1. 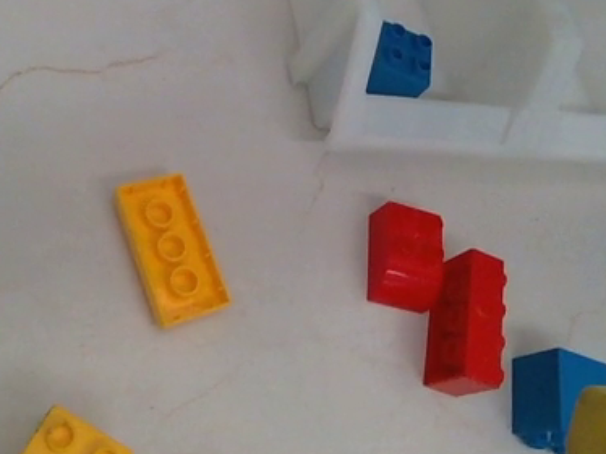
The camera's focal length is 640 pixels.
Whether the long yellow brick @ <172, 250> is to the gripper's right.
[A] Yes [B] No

B

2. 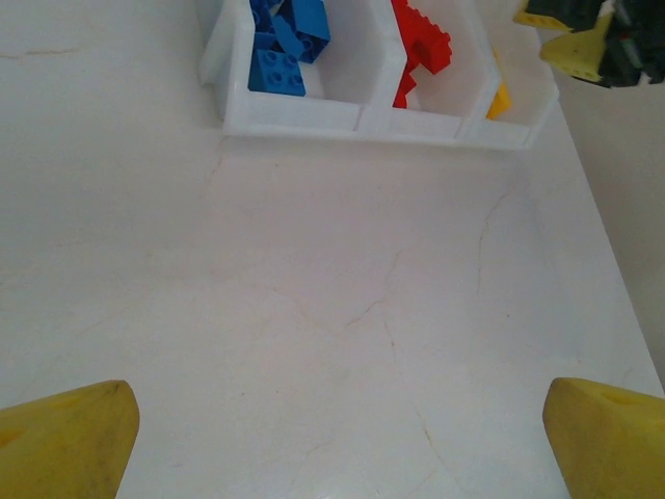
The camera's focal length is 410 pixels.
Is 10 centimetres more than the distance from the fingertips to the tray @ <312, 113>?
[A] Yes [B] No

B

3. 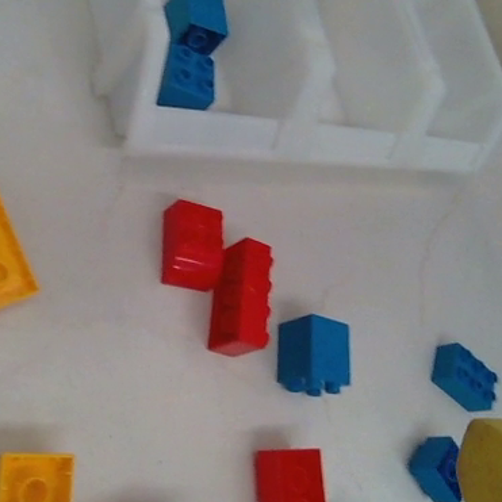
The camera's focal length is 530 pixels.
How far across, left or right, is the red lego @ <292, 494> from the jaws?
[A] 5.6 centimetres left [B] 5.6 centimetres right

B

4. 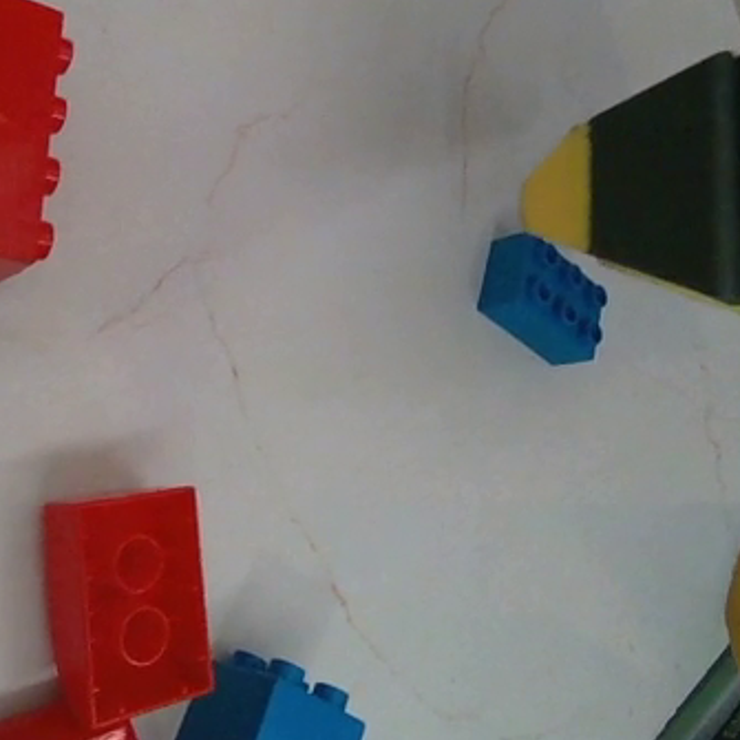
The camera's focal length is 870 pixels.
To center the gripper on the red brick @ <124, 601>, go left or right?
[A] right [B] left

B

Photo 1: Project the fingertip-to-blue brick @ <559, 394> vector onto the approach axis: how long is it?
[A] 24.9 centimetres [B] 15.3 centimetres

B

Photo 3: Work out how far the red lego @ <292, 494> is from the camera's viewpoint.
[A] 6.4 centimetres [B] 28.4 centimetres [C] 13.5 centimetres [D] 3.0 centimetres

B

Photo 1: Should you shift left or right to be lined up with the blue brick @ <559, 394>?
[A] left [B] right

B

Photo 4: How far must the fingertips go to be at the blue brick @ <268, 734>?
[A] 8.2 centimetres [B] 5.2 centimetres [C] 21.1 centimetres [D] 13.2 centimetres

D

